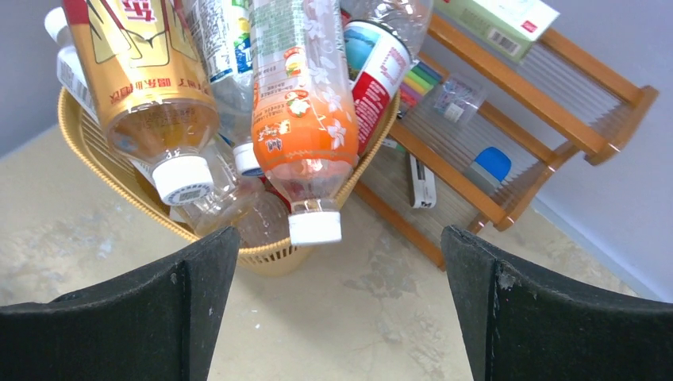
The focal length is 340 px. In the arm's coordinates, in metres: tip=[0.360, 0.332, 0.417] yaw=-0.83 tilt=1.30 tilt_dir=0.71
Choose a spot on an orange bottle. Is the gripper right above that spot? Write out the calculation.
Orange bottle: at (132, 37)
Spot straight below the gripper: (314, 310)
Error right in the image ≈ -0.115 m
Error up in the image ≈ 0.110 m
Image right, in the arm's axes = (cos(yaw), sin(yaw)) = (cos(-0.83), sin(-0.83)) = (0.675, -0.738)
Image up, in the arm's axes = (-sin(yaw), cos(yaw)) = (0.738, 0.675)
Move = error right × image right + error up × image up = -0.115 × (0.675, -0.738) + 0.110 × (0.738, 0.675) = (0.004, 0.159) m
Target = tip + move = (0.360, 0.332) + (0.004, 0.159) = (0.364, 0.491) m
Distance to move = √(0.004² + 0.159²) = 0.159 m
Lined up (within 0.02 m)? 0.159 ≥ 0.02, so no
